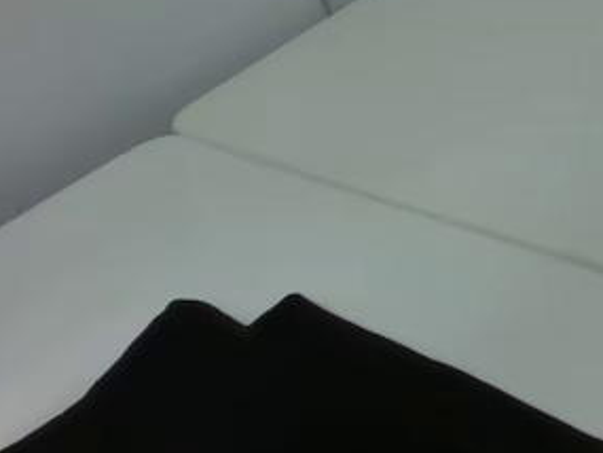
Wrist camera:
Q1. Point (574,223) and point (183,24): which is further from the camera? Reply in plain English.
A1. Between point (574,223) and point (183,24), the object deeper in the scene is point (183,24).

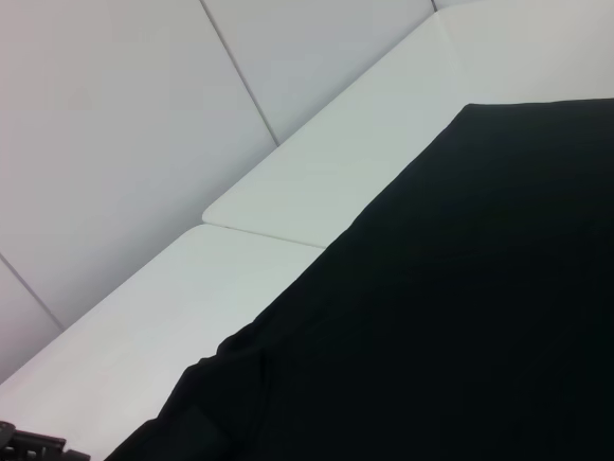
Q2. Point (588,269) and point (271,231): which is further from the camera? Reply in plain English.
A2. Between point (588,269) and point (271,231), the object deeper in the scene is point (271,231).

